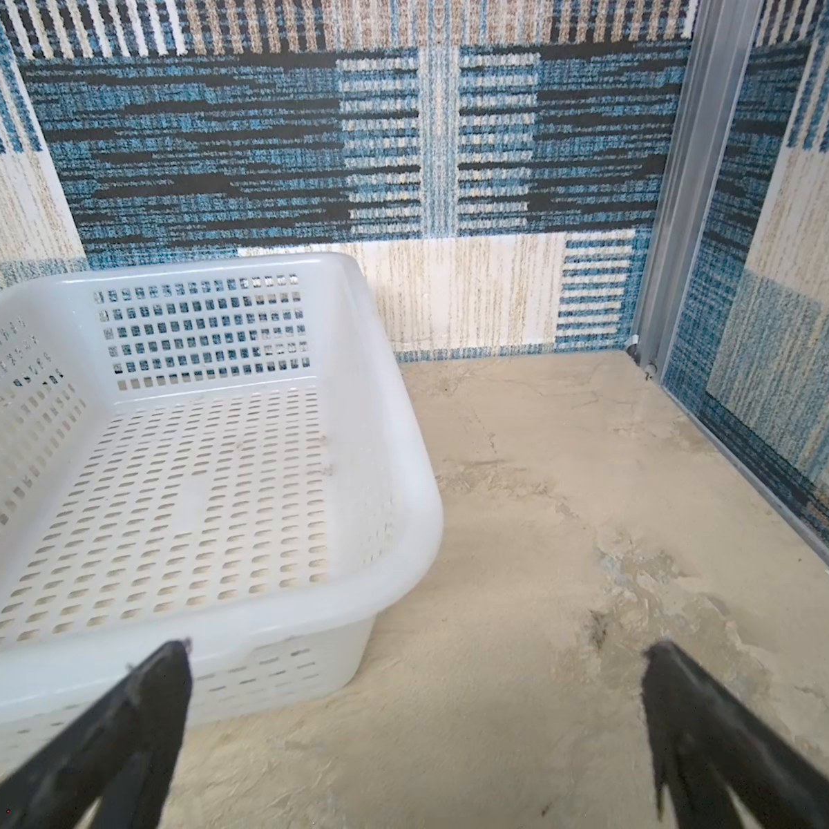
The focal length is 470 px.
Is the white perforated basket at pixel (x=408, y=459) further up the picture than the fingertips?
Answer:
yep
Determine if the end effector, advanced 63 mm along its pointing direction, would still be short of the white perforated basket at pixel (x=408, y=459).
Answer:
yep
